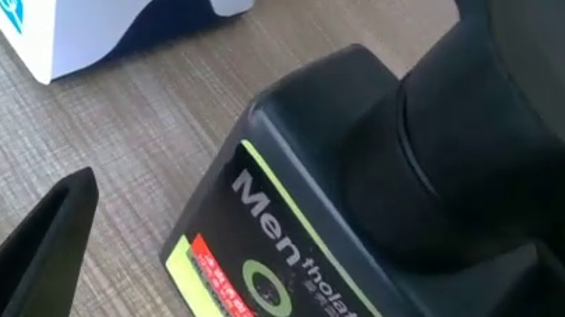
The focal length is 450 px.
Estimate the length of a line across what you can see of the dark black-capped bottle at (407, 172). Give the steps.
Real size ≈ 6.0 cm
Edge pixels: (309, 65), (519, 295)
Size in the image = √((519 - 309)² + (295 - 65)²) = 311 px
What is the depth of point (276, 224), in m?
0.096
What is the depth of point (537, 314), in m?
0.090
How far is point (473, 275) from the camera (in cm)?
8.4
